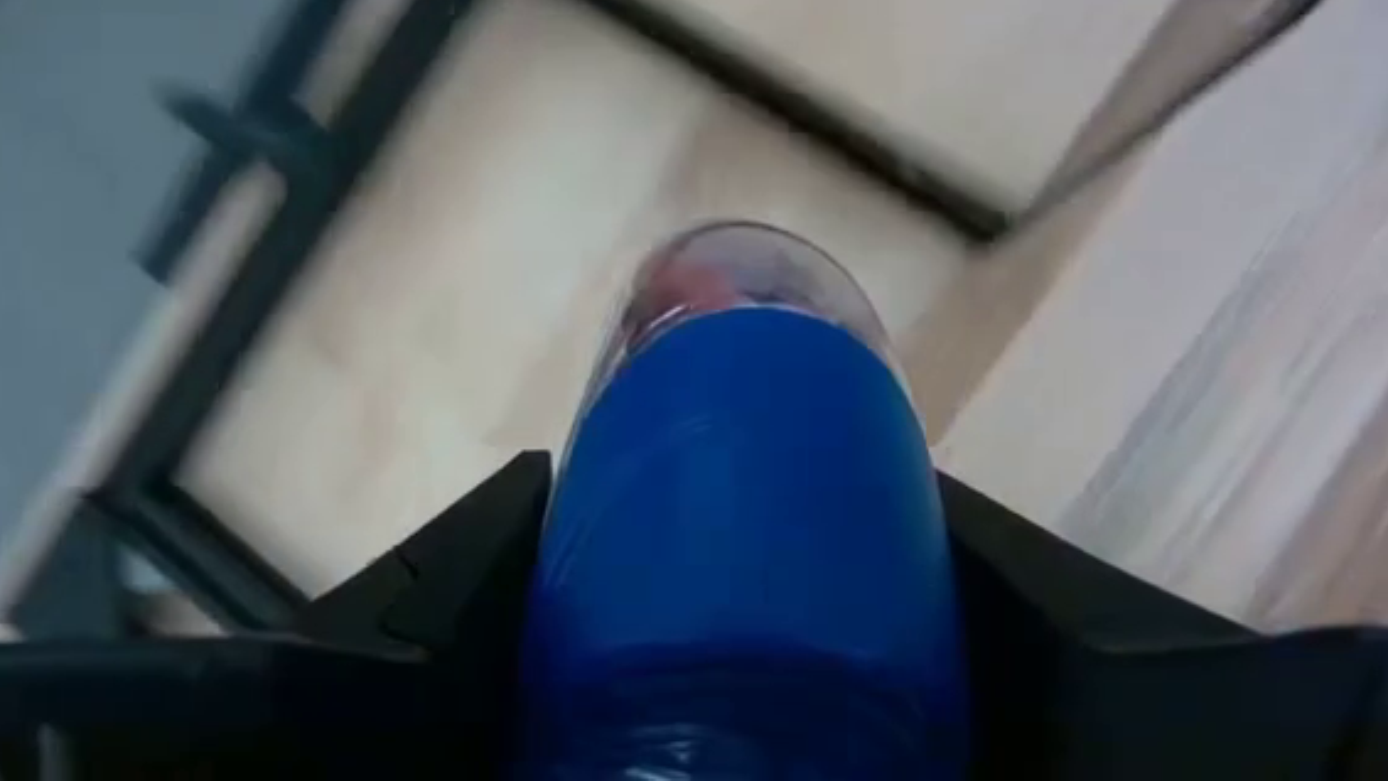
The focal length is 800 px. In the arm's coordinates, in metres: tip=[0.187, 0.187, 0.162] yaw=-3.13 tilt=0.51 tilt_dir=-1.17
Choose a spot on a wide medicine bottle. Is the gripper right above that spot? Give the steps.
Wide medicine bottle: at (740, 509)
Spot straight below the gripper: (693, 485)
Error right in the picture ≈ 0.009 m
Error up in the picture ≈ 0.000 m
Picture right, in the arm's axes = (cos(yaw), sin(yaw)) = (cos(-3.13), sin(-3.13)) = (-1.000, -0.012)
Picture up, in the arm's axes = (-sin(yaw), cos(yaw)) = (0.012, -1.000)
Move = error right · picture right + error up · picture up = 0.009 · (-1.000, -0.012) + 0.000 · (0.012, -1.000) = (-0.009, 0.000) m
Target = tip + move = (0.187, 0.187) + (-0.009, 0.000) = (0.178, 0.187) m
Length of the move = √((-0.009)² + 0.000²) = 0.009 m
Lined up (within 0.02 m)? 0.009 < 0.02, so yes
